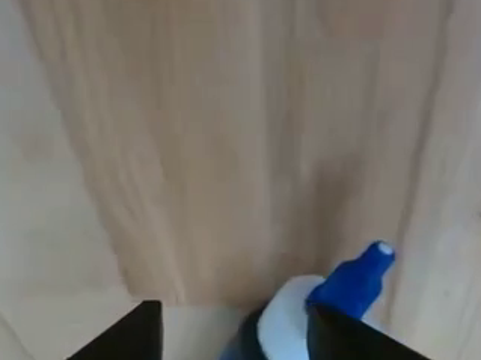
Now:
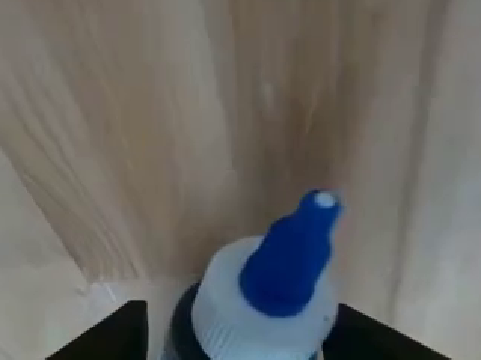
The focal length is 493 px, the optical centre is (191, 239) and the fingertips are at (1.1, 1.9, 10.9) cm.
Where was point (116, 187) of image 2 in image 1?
[178, 228]
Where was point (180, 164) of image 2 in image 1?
[232, 217]
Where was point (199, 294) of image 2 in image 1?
[264, 318]
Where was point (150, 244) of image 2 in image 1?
[192, 277]
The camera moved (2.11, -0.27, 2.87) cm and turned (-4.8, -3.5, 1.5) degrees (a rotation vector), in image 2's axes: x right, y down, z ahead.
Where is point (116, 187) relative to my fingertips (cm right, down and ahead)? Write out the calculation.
Same point in image 1: (178, 228)
Lens distortion: small
Corrected for the turn = (178, 228) rotated by (4.8, 3.5, -1.5) degrees = (207, 186)
Parallax in x = 207 − 116 = 91 px
Pixels from centre = 207 − 191 = 16 px
Depth = (focal length × move right − pixels from centre × move ahead) / parallax = (493 × 2.11 − 16 × 2.87) / 91 = (1040.23 − 45.92) / 91 = 994.31 / 91 = 10.9 cm
Right of the camera = (x − centre x) × depth / focal length = (116 − 191) × 10.9 / 493 = -1.7 cm
Down from the camera = (y − centre y) × depth / focal length = (187 − 239) × 10.9 / 493 = -1.1 cm
Offset = (right, down, depth) − fingertips = (-1.7, -1.1, 10.9) − (1.1, 1.9, 10.9) = (-2.8, -3.0, 0.0) cm
Between the fingers? no
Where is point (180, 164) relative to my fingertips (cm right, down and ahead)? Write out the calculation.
Same point in image 1: (232, 217)
Lens distortion: small
Corrected for the turn = (232, 217) rotated by (4.8, 3.5, -1.5) degrees = (262, 174)
Parallax in x = 262 − 180 = 82 px
Pixels from centre = 262 − 191 = 71 px
Depth = (focal length × move right − pixels from centre × move ahead) / parallax = (493 × 2.11 − 71 × 2.87) / 82 = (1040.23 − 203.77) / 82 = 836.46 / 82 = 10.2 cm
Right of the camera = (x − centre x) × depth / focal length = (180 − 191) × 10.2 / 493 = -0.2 cm
Down from the camera = (y − centre y) × depth / focal length = (164 − 239) × 10.2 / 493 = -1.6 cm
Offset = (right, down, depth) − fingertips = (-0.2, -1.6, 10.2) − (1.1, 1.9, 10.9) = (-1.3, -3.5, -0.7) cm
Between the fingers? no
